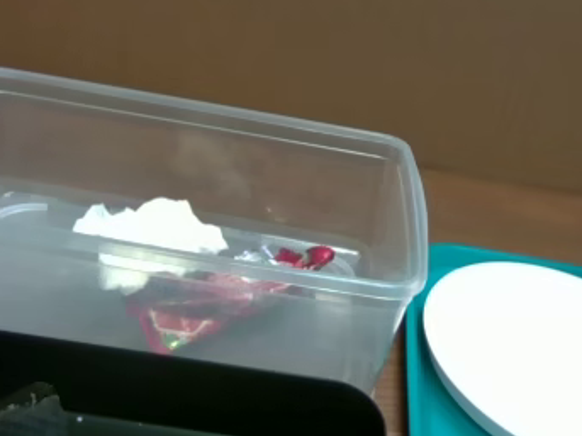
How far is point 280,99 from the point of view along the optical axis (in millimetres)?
606

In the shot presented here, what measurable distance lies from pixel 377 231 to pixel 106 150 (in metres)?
0.21

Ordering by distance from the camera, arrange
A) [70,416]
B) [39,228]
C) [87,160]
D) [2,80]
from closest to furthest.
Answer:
[39,228], [70,416], [2,80], [87,160]

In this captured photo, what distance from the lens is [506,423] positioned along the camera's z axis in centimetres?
28.7

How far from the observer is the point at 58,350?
270mm

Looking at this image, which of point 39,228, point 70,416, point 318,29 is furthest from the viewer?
point 318,29

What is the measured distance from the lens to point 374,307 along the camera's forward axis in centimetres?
24.7

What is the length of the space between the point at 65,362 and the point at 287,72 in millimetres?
403

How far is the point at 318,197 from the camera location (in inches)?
16.57

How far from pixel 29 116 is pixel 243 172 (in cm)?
16.0

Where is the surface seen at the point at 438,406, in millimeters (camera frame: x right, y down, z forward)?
(86, 110, 314)

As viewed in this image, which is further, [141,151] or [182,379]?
[141,151]

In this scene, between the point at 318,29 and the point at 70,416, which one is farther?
the point at 318,29

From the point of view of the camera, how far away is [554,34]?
1.737 ft

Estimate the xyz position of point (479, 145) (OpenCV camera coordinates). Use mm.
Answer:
(209, -81, 597)

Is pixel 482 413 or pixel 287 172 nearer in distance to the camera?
pixel 482 413

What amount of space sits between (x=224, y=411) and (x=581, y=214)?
1.488ft

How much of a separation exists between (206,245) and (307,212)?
0.09 metres

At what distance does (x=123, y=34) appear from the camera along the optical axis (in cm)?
59.9

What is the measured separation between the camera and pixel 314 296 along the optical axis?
24.5 centimetres

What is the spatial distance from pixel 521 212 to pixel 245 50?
0.33 metres

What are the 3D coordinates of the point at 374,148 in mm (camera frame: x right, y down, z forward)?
(59, -49, 388)

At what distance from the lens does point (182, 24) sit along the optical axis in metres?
0.58
